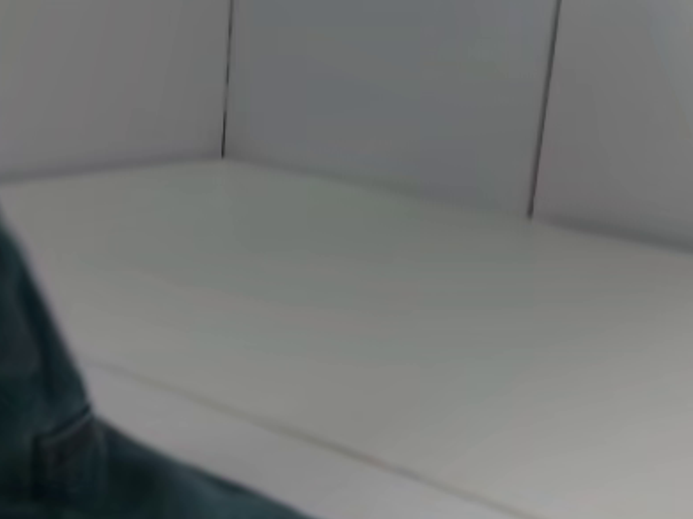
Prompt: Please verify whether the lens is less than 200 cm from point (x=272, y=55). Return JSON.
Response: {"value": true}

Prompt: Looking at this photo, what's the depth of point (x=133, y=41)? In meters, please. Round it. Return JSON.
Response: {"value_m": 1.05}

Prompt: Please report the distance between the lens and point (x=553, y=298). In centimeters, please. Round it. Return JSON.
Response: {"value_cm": 77}

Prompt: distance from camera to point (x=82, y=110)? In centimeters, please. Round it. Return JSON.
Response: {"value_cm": 102}

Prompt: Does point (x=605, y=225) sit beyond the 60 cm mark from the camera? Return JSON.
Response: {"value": true}

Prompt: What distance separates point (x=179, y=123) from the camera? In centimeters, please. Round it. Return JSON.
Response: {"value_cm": 113}

